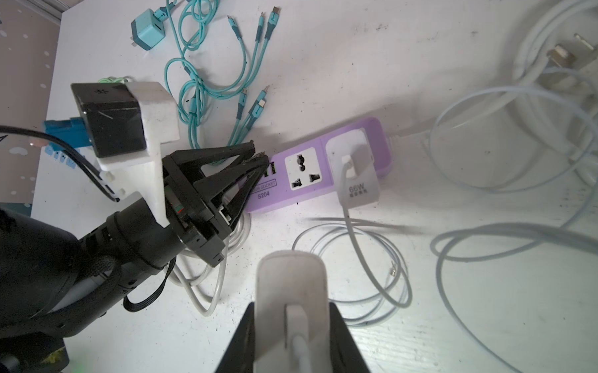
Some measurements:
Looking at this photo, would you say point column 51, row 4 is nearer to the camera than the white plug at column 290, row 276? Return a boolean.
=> False
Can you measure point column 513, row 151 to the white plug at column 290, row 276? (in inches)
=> 8.7
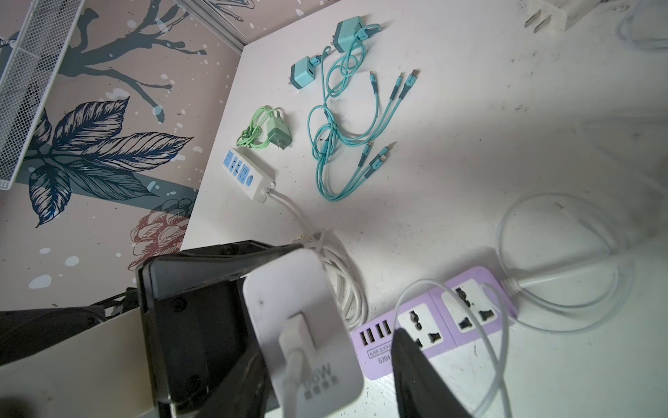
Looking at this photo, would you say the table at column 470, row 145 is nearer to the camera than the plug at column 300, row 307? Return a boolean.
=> False
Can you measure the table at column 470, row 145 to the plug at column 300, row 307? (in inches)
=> 10.5
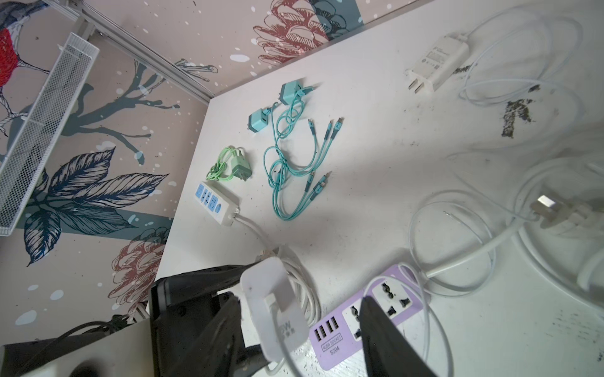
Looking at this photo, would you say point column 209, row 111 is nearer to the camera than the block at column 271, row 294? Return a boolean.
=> False
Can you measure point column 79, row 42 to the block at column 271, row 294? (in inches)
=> 30.4
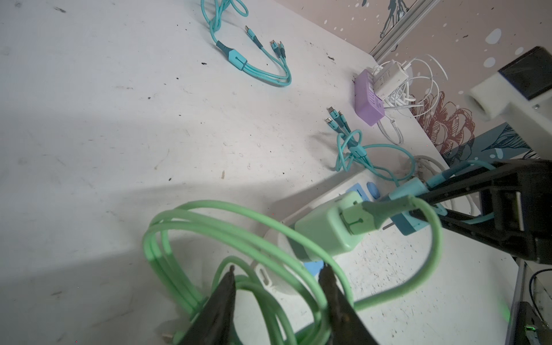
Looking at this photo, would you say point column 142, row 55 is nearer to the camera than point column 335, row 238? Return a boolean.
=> False
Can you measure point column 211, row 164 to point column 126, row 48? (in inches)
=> 5.2
